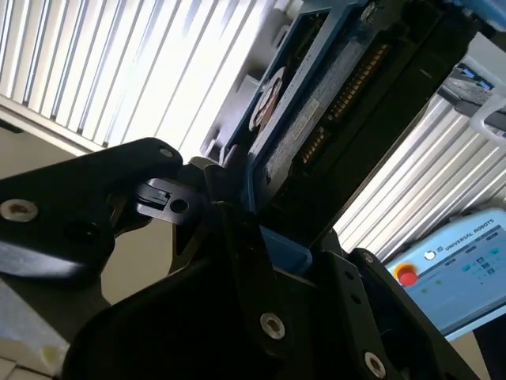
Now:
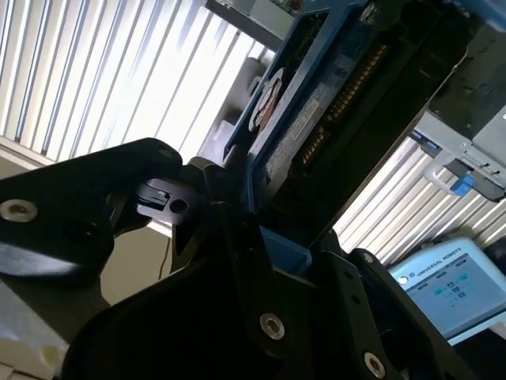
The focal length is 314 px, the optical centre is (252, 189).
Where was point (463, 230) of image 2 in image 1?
[495, 201]
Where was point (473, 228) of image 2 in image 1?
[504, 199]
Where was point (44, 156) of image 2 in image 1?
[54, 121]
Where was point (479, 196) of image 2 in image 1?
out of view
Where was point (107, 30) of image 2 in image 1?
out of view
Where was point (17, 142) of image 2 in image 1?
[25, 106]
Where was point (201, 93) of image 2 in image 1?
[222, 50]
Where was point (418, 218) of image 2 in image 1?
[447, 189]
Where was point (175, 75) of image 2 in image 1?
[194, 29]
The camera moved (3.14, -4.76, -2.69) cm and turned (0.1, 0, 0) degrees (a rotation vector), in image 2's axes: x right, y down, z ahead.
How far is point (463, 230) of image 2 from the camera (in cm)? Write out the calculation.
Same point in image 1: (495, 201)
Lens distortion: small
Without the rotation = (495, 201) rotated by (-0.1, 0, 0) degrees = (495, 202)
Shift in x = 495 − 463 = 32 px
Pixels from centre = 495 − 252 = 243 px
Depth = (focal length × move right − pixels from centre × move ahead) ÷ shift = (314 × 3.14 − 243 × (-2.69)) ÷ 32 = (985.96 − (-653.67)) ÷ 32 = 1639.63 ÷ 32 = 51.2 cm
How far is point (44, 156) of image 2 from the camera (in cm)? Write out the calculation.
Same point in image 1: (54, 121)
Lens distortion: small
Without the rotation = (54, 121) rotated by (-0.1, 0, 0) degrees = (54, 122)
Shift in y = 122 − 156 = -34 px
Pixels from centre = 122 − 189 = -67 px
Depth = (focal length × move down − pixels from centre × move ahead) ÷ shift = (314 × (-4.76) − (-67) × (-2.69)) ÷ (-34) = (-1494.64 − 180.23) ÷ (-34) = -1674.87 ÷ (-34) = 49.3 cm
